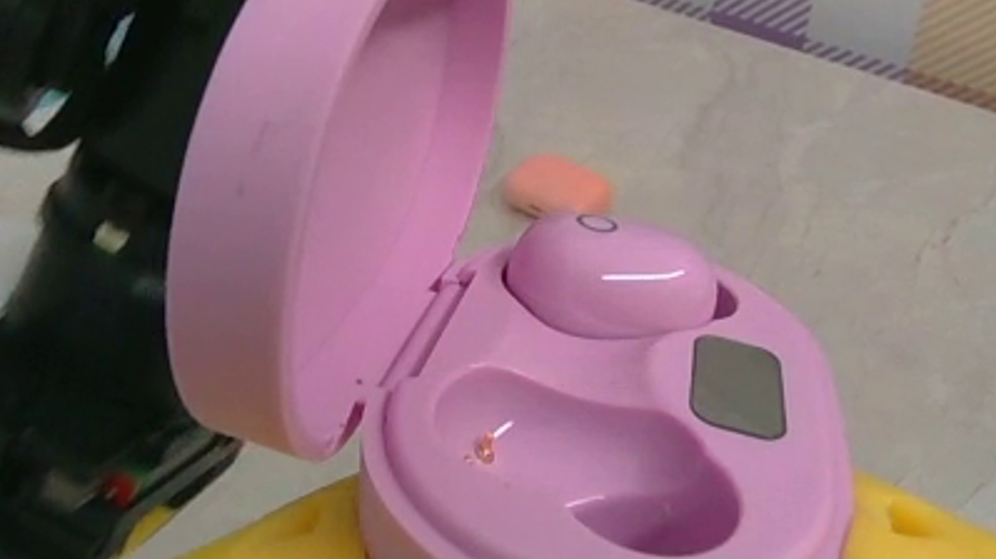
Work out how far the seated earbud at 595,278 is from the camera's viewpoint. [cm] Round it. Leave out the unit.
9
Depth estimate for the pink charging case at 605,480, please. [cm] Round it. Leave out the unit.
8
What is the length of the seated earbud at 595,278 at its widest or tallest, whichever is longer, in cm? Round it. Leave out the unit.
2
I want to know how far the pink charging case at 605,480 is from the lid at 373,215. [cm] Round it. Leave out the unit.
3
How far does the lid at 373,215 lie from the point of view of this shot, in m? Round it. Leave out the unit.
0.09
